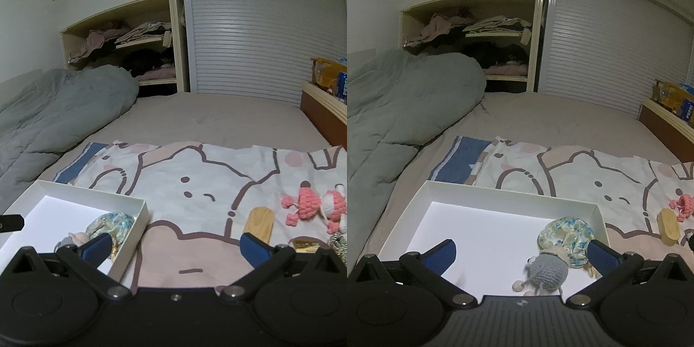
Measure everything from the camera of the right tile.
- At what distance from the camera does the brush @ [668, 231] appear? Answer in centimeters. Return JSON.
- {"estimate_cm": 31.1}
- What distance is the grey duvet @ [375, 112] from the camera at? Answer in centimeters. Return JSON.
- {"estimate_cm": 44.2}
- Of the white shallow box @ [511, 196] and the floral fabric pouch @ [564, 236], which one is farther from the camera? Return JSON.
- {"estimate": "white shallow box"}
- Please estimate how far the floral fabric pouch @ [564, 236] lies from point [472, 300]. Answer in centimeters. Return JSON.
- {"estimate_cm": 25.3}
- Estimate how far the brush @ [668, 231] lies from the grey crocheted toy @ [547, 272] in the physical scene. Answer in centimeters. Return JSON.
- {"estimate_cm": 28.5}
